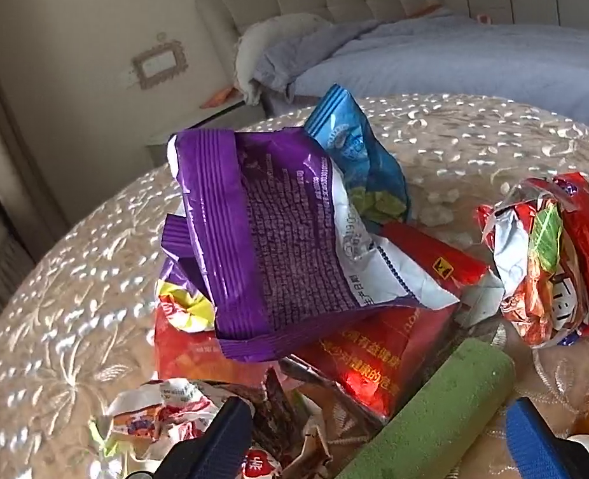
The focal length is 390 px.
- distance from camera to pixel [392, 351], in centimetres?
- 13.3 cm.
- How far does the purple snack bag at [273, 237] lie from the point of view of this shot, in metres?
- 0.125 m.
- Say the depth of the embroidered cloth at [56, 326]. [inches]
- 12.5 in.
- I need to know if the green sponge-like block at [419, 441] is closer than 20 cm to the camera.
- Yes.
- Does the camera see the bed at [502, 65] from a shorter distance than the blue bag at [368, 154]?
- No.
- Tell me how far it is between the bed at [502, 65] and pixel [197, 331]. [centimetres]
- 105.2 cm.
